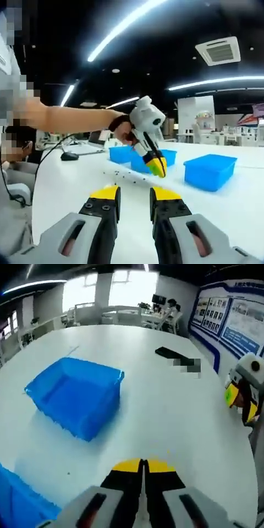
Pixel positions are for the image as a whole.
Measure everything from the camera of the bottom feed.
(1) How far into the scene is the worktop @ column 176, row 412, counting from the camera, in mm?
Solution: 213 mm from the camera.
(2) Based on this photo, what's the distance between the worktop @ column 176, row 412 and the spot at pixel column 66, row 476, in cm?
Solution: 22.1 cm or so.
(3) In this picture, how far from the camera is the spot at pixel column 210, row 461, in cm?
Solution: Roughly 14.1 cm.
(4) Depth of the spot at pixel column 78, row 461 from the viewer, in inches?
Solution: That's 5.2 in.
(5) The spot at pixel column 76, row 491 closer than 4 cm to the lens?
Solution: No.
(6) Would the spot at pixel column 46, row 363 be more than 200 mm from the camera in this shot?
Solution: Yes.
